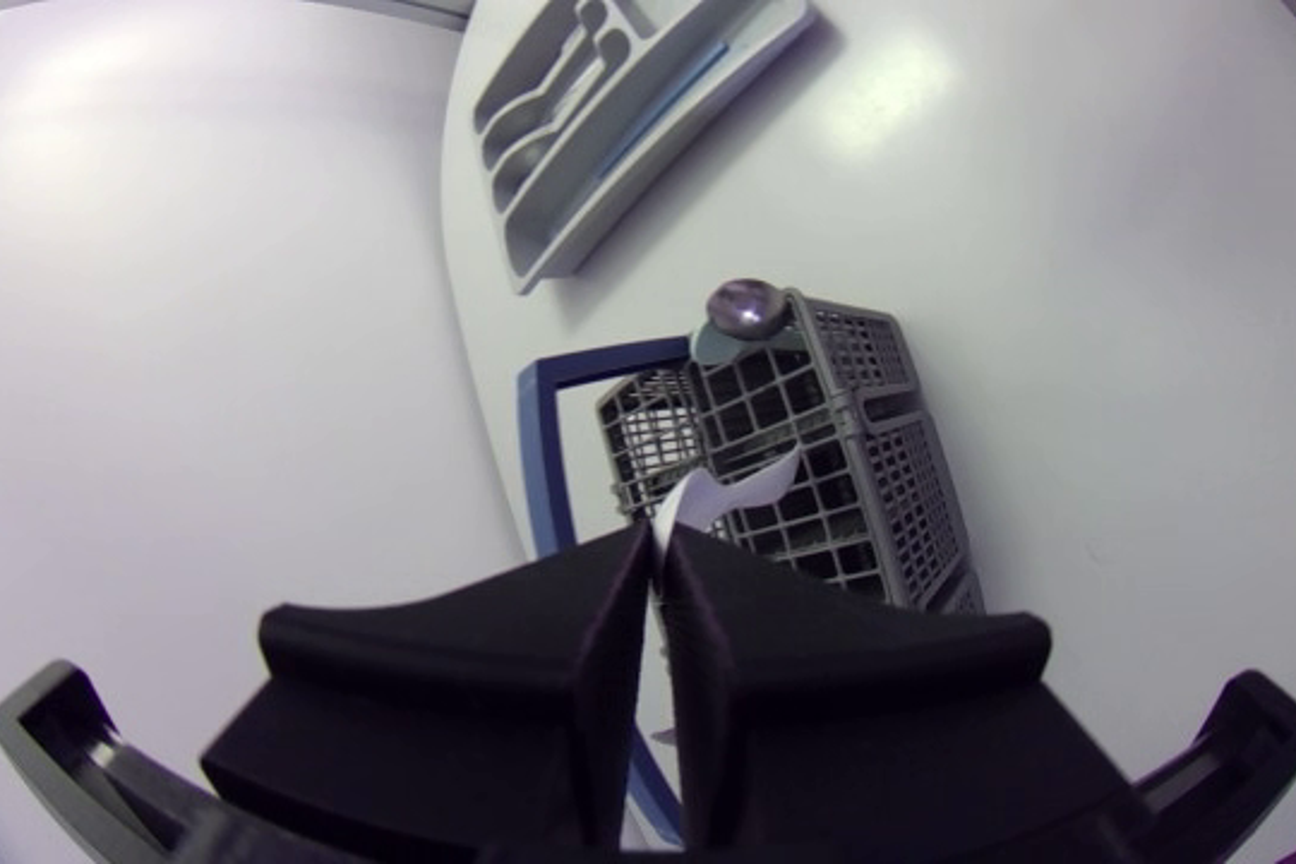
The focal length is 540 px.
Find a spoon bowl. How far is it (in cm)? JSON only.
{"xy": [747, 306], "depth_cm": 21.8}
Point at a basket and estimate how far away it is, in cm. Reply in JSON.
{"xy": [858, 457], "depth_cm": 20.1}
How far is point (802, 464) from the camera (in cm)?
22.1
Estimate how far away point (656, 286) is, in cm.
44.6
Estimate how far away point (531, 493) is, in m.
0.191
